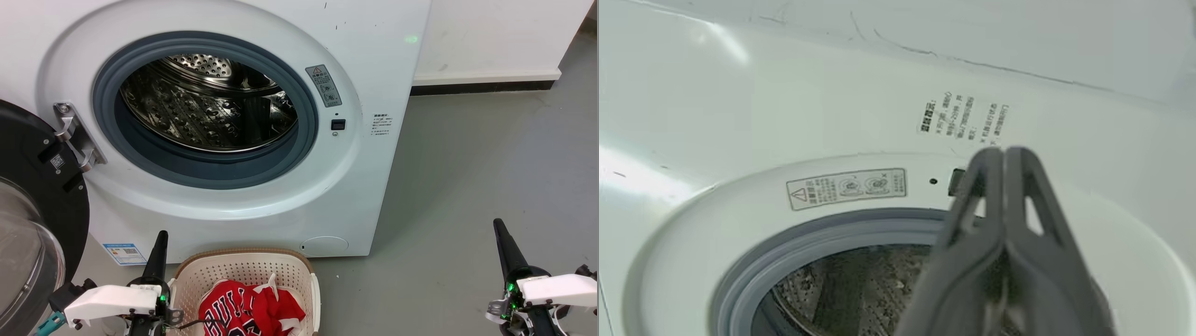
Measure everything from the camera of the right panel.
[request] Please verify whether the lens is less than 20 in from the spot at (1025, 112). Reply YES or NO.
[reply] YES
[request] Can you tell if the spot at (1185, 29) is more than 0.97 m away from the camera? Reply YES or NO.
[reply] NO
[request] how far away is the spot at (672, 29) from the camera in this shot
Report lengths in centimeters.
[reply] 30.9 cm
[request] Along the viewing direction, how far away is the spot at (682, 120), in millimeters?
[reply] 345 mm
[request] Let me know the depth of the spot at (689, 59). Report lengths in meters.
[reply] 0.319 m
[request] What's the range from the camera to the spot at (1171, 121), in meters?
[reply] 0.305 m
